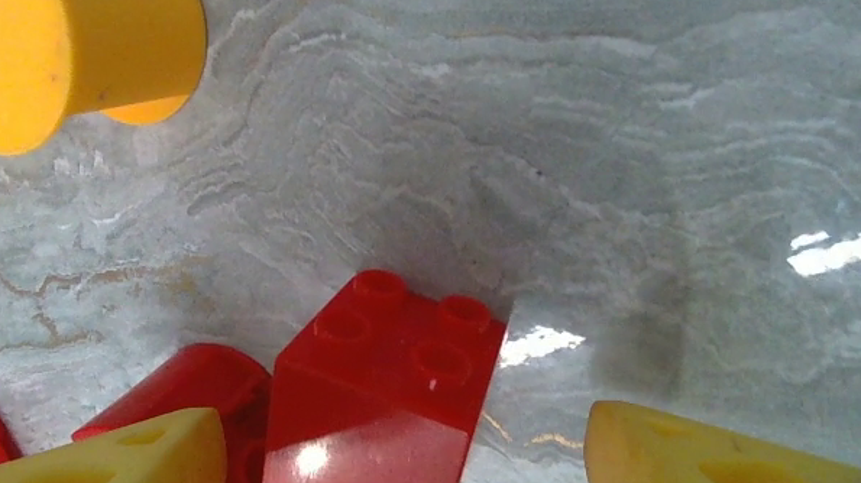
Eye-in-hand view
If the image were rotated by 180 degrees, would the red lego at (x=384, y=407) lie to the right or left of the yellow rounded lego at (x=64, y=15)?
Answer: Left.
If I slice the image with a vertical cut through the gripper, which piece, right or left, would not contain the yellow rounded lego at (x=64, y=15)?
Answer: Right.
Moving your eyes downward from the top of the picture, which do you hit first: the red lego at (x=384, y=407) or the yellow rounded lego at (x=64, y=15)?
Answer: The yellow rounded lego.
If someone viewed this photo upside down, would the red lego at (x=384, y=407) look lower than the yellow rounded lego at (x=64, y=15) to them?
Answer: No.
